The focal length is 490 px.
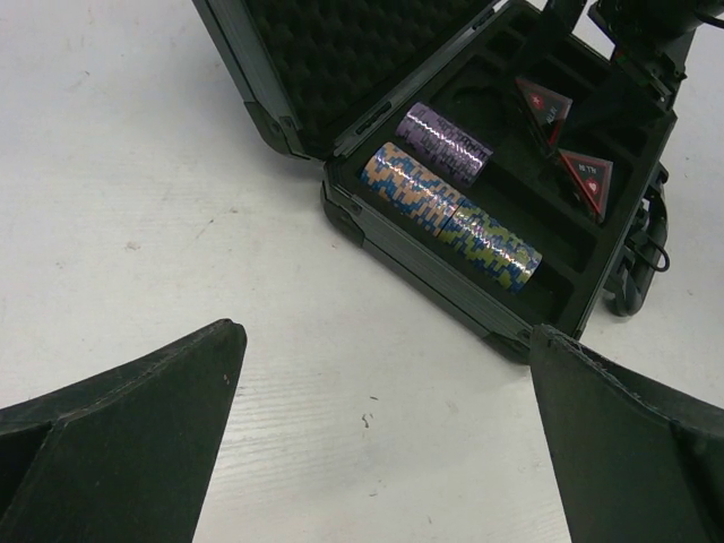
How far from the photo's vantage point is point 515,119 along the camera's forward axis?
40.6cm

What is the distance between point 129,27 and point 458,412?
40.0 cm

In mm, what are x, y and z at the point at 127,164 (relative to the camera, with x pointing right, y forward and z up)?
(-165, 360, 76)

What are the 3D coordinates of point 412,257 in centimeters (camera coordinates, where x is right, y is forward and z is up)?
(3.6, 34.0, 1.0)

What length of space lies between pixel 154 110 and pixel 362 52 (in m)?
0.164

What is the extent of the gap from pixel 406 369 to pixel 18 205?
0.900ft

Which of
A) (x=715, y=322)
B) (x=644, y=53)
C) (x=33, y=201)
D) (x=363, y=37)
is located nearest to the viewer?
(x=644, y=53)

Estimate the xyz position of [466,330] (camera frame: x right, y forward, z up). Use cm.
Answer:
(7.9, 36.4, -4.5)

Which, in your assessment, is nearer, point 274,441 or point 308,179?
point 274,441

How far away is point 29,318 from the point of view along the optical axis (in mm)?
301

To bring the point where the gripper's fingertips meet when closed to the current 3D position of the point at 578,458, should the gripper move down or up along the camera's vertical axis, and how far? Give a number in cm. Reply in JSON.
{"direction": "down", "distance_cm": 2.2}

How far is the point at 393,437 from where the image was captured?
31.8 cm

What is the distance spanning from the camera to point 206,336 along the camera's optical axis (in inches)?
5.06

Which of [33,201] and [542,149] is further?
[542,149]

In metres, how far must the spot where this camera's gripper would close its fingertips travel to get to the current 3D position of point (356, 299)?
0.206

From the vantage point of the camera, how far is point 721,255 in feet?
1.543

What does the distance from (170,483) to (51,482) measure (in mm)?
38

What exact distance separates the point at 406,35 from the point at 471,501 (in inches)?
13.91

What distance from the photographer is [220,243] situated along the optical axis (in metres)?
0.349

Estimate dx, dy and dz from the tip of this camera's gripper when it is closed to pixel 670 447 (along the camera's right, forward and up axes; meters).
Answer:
(0.037, -0.083, -0.006)

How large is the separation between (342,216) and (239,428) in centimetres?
15.4

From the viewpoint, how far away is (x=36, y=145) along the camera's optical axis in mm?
350

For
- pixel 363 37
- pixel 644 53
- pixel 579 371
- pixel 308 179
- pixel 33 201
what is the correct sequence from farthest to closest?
1. pixel 308 179
2. pixel 363 37
3. pixel 33 201
4. pixel 644 53
5. pixel 579 371

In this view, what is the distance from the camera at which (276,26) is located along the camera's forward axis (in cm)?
30.6

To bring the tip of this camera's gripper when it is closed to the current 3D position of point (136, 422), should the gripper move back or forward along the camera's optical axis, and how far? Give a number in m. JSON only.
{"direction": "back", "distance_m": 0.055}

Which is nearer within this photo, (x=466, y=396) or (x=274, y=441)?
(x=274, y=441)

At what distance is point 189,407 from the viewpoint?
11.6cm
